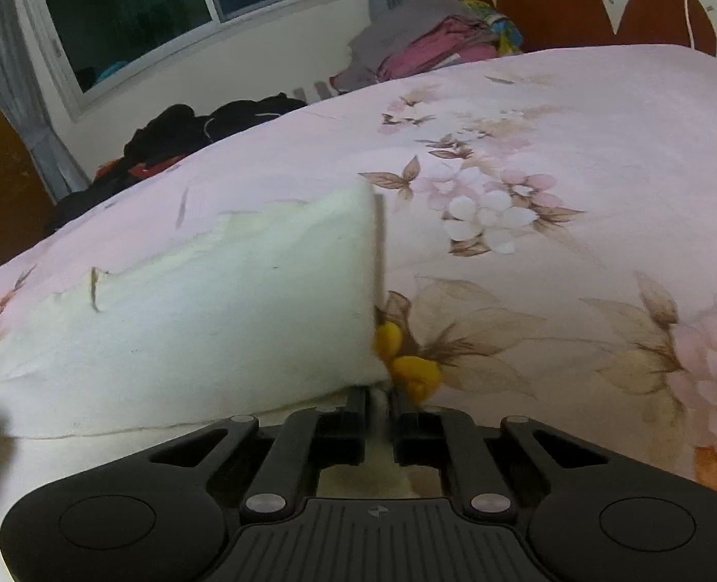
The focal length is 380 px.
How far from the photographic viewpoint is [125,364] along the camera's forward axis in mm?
206

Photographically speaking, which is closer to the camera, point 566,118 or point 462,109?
point 566,118

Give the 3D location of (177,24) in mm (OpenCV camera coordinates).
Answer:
(-884, -1278, 1351)

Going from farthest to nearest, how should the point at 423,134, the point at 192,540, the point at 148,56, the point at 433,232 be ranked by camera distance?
the point at 148,56, the point at 423,134, the point at 433,232, the point at 192,540

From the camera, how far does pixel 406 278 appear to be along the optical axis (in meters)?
0.208

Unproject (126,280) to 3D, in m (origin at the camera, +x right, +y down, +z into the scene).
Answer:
(-0.195, -0.010, 0.278)

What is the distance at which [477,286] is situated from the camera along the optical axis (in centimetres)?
19.1

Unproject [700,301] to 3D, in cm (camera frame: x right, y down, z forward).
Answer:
(17.4, 0.4, 13.7)

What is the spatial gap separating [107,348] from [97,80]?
1.992m

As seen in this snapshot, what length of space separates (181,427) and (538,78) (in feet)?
1.582

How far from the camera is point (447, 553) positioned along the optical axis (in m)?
0.044

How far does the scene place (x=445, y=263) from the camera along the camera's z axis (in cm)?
20.9

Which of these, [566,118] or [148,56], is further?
[148,56]

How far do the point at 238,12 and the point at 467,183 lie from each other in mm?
1808

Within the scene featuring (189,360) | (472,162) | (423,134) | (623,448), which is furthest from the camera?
(423,134)

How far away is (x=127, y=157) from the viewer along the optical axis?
1230 millimetres

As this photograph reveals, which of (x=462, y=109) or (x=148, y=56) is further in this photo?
(x=148, y=56)

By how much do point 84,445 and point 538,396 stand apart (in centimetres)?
24.3

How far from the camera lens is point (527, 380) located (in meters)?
0.147

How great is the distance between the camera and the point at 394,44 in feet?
3.753

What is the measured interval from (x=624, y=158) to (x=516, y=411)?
0.226 metres

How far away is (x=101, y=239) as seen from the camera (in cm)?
36.0

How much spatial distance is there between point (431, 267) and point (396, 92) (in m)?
0.289
